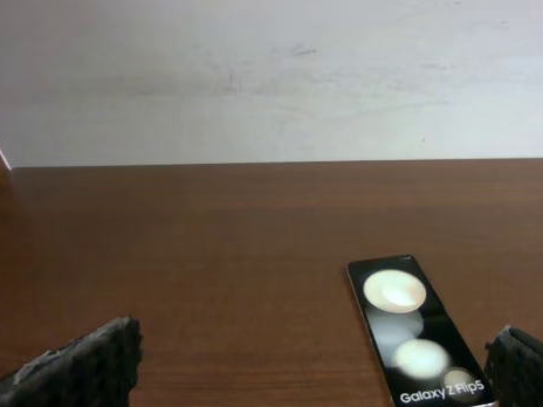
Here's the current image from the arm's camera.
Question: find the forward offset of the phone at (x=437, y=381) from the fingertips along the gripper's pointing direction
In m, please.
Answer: Looks like 0.114 meters.

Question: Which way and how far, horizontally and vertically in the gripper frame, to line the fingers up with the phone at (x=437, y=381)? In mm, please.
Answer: Move 81 millimeters right and 151 millimeters down.

